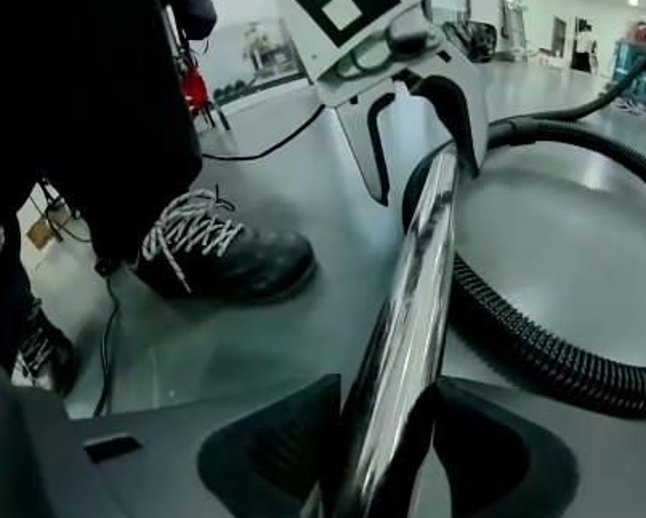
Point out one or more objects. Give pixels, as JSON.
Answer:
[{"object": "wand", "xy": [409, 292]}]

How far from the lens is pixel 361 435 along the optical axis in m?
0.07

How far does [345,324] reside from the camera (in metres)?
0.21

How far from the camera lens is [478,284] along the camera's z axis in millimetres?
167

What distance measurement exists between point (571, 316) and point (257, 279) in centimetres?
30.0

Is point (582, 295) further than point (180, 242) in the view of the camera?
No

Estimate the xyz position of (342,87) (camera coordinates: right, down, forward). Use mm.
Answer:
(9, -131, 165)

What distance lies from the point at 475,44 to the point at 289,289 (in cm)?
353.5

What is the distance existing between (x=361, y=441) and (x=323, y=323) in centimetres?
14.4

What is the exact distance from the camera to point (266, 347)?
0.22 meters

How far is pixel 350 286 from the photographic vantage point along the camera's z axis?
0.777 ft

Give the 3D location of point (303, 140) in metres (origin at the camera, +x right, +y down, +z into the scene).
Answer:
(-0.060, -0.313, 0.622)

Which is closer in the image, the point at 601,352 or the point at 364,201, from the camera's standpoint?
the point at 601,352

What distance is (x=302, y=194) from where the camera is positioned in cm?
39.8

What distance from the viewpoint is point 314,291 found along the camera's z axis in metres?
0.25

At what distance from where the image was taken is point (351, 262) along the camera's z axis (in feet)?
0.85

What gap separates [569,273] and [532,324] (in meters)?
0.10

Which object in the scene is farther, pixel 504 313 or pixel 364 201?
pixel 364 201
